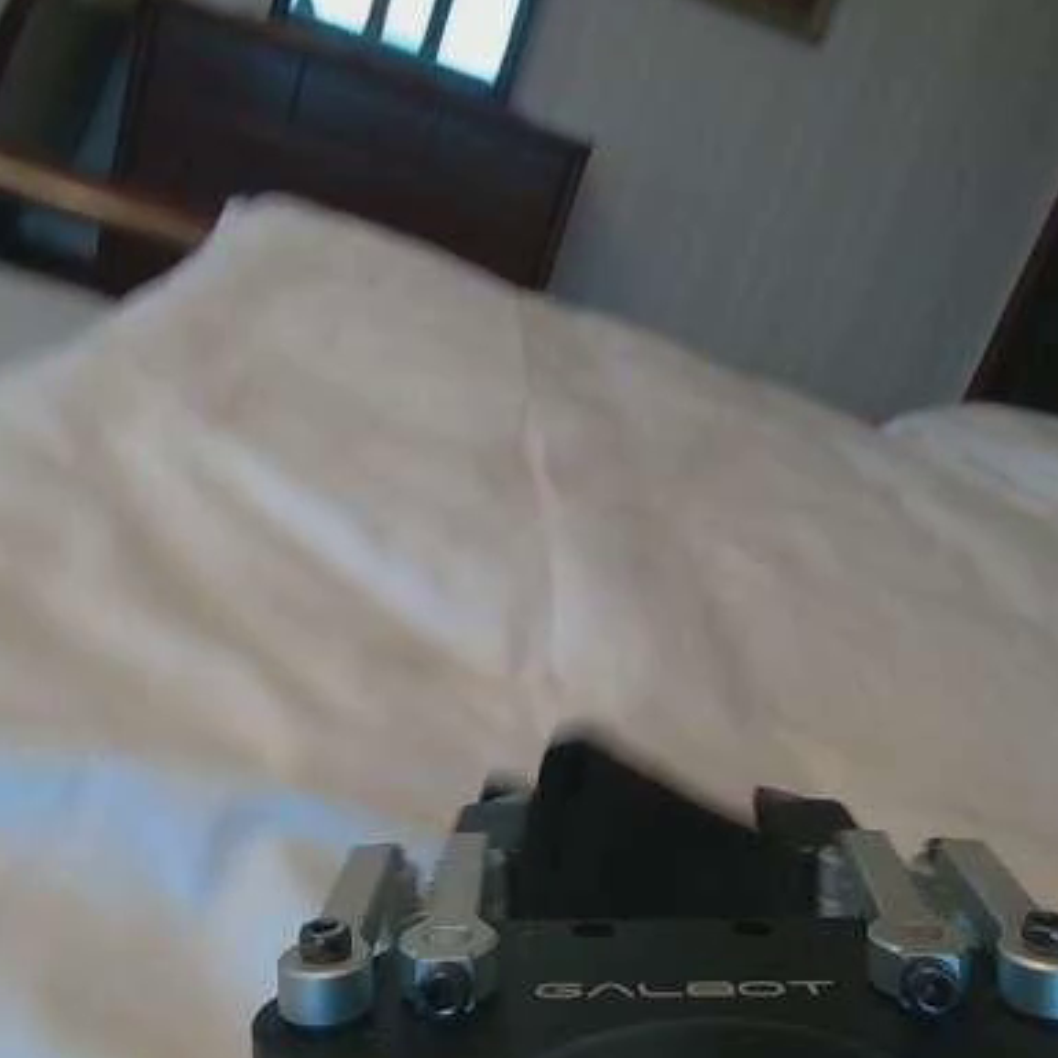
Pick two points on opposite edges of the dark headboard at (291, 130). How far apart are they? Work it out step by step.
Physical span ≈ 112.7 cm
Opposite edges: (130, 88), (572, 203)
Span in the image = √((572 - 130)² + (203 - 88)²) = 457 px
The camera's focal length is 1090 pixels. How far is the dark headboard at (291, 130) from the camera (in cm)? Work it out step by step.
Depth = focal length × physical span / span in the image = 1090 × 112.7 / 457 = 268.8 cm
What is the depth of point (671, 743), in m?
0.41
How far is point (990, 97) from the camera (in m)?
3.40
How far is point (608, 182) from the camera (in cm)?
333.8
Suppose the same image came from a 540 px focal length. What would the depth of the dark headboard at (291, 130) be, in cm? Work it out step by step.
Depth = focal length × physical span / span in the image = 540 × 112.7 / 457 = 133.2 cm
